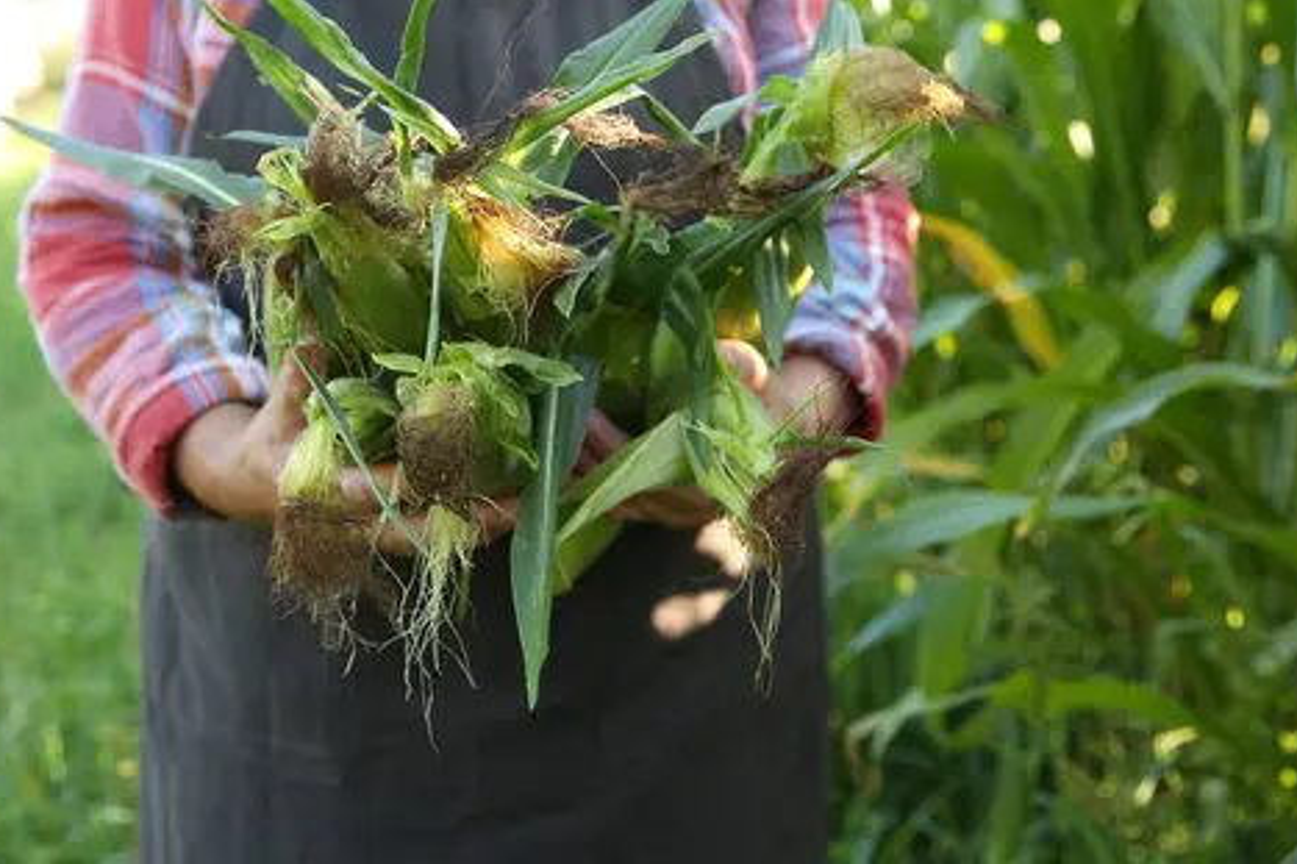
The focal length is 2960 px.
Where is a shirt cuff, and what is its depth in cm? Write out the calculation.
Pixel: (173, 420)
Edge pixels: (131, 487), (245, 359)
Size in pixels = sqrt((245 - 131)**2 + (487 - 359)**2) = 171 px
True size ~ 10.2 cm
Depth = focal length * true size / size in pixels = 2960 * 10.2 / 171 = 176.6 cm
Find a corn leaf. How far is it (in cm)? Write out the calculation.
Pixel: (545, 512)
Edge pixels: (529, 707), (581, 359)
Size in pixels = sqrt((581 - 529)**2 + (707 - 359)**2) = 352 px
True size ~ 18.2 cm
Depth = focal length * true size / size in pixels = 2960 * 18.2 / 352 = 153.0 cm
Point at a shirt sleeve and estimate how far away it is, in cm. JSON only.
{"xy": [126, 234], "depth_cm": 180.4}
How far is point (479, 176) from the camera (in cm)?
147.2
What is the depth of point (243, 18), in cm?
178.5
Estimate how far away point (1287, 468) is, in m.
2.327
